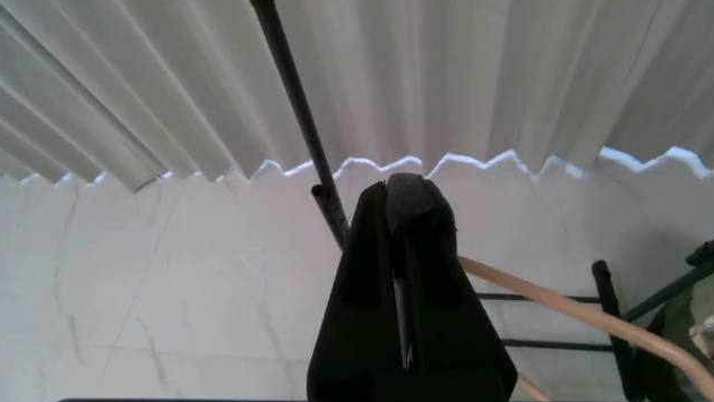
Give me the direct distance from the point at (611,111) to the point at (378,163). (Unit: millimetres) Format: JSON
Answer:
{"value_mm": 831}
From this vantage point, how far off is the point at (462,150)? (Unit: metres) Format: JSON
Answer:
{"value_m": 1.47}
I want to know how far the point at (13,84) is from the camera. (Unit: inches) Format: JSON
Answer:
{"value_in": 51}
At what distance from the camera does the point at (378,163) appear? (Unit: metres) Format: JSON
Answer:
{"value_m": 1.56}
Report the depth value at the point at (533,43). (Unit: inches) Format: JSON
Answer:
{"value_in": 41}
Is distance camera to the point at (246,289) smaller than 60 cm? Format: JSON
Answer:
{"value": false}
